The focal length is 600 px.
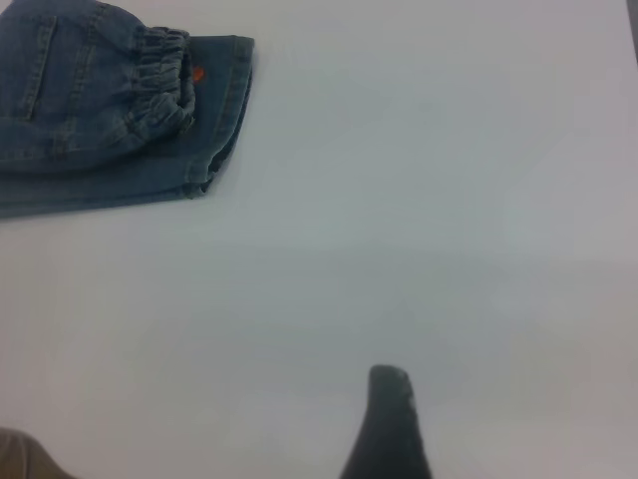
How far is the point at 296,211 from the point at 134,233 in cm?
13.7

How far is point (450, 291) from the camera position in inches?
17.68

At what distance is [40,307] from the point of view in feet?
1.560

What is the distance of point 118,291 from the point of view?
0.476m

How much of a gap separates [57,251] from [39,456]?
0.169 m

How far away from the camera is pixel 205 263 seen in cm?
48.2

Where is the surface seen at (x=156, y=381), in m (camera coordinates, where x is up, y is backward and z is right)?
(-0.097, -0.432, -0.111)

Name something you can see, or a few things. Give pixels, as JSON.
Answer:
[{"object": "pants", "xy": [100, 110]}]

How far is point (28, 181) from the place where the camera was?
0.526m

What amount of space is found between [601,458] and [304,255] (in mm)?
244

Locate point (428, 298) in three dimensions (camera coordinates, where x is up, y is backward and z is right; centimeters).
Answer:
(-4.0, -44.8, 8.5)

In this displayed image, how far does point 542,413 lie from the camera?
394 millimetres

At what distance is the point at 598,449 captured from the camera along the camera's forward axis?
14.91 inches

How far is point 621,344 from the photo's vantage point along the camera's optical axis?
1.352 ft

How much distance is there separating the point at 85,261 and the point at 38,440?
143 mm
